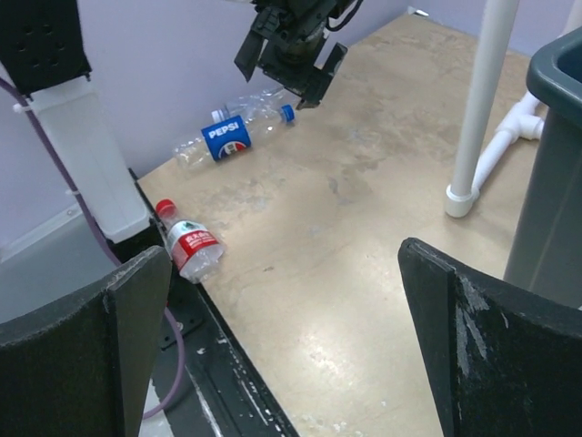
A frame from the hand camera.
What's the camera's distance to the spot at 16,35? (Unit: cm)

29

I want to know how far the spot at 581,45 is from the camera. (Unit: cm)

25

whether the red-labelled bottle at 195,248 is farther from the viewer than the spot at 252,194
Answer yes or no.

no

What distance separates the spot at 235,320 from the camera? (Unit: cm)

57

The spot at 260,98 or the spot at 456,246: which one is nearer the camera?

spot at 456,246

The spot at 266,330 closer than 30 centimetres to the lens? Answer yes or no.

no

